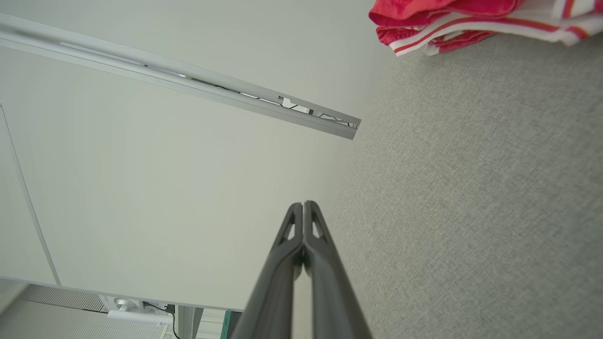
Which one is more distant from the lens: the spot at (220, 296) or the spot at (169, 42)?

The spot at (220, 296).

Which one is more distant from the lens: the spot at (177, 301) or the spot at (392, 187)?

The spot at (177, 301).

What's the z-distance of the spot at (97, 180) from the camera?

75.2 centimeters.

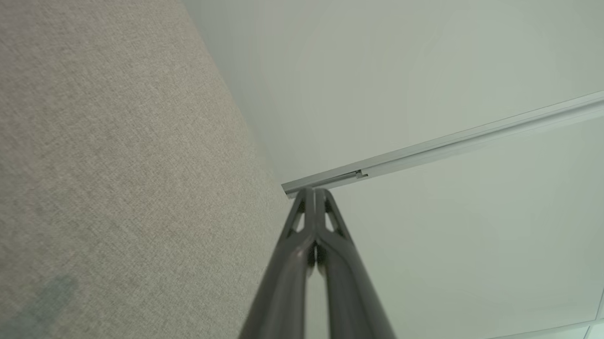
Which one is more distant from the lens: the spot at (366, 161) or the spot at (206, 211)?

The spot at (366, 161).

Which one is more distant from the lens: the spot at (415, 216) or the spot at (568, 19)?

The spot at (415, 216).

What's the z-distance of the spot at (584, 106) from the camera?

61.5 centimeters.

